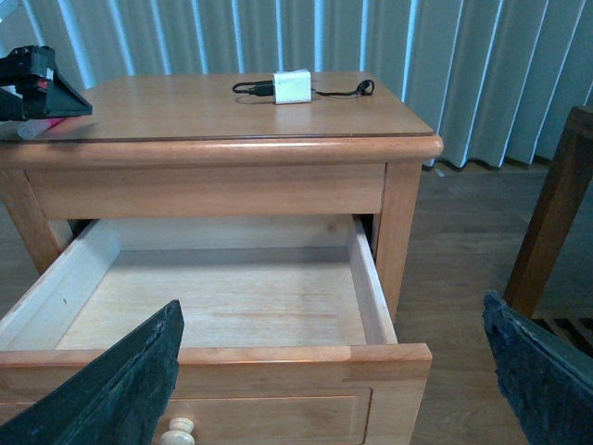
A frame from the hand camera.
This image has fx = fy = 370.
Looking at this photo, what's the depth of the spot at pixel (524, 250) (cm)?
69 centimeters.
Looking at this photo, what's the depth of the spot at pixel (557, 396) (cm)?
7 centimeters.
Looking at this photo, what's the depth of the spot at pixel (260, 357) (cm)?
25 centimeters.
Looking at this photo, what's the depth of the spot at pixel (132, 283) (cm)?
48 centimeters.
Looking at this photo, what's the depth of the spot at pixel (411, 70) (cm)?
134 centimeters.
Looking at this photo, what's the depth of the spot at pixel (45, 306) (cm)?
38 centimeters.
